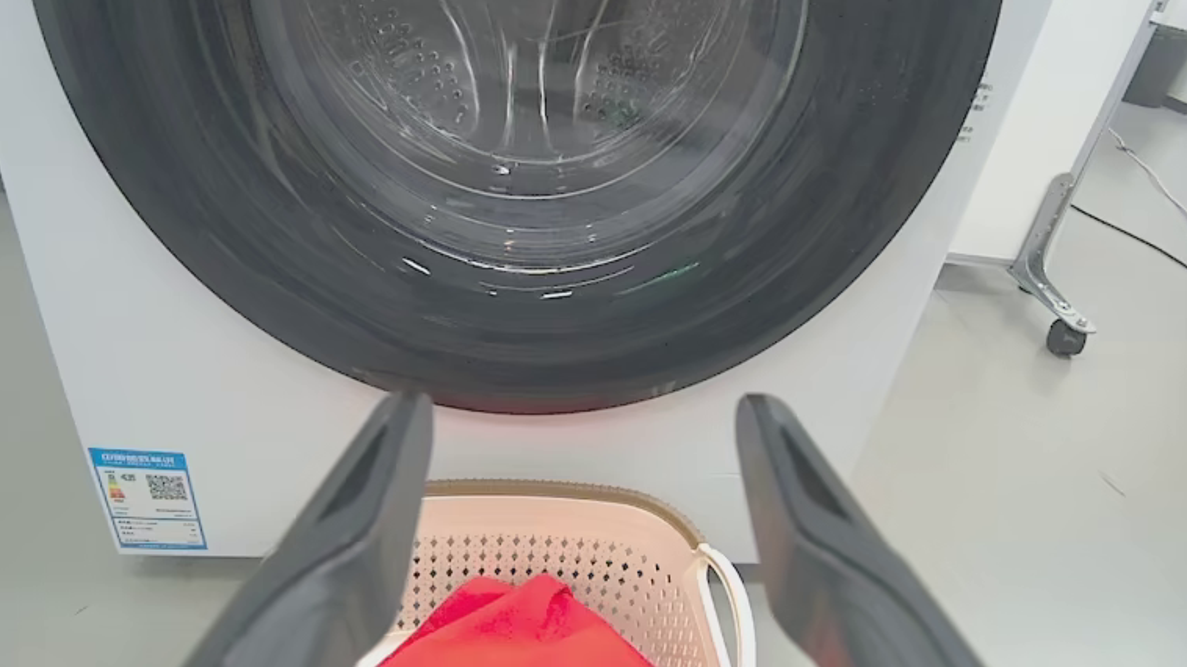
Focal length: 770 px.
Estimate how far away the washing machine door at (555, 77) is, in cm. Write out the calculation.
Actual size ≈ 46.7 cm
Edges: (57, 77), (979, 77)
Size in pixels = 979 - 57 = 922 px
Depth = focal length · actual size / size in pixels = 770 · 46.7 / 922 = 39.0 cm
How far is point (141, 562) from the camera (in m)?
0.593
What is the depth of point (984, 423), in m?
0.911
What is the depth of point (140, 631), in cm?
54.5
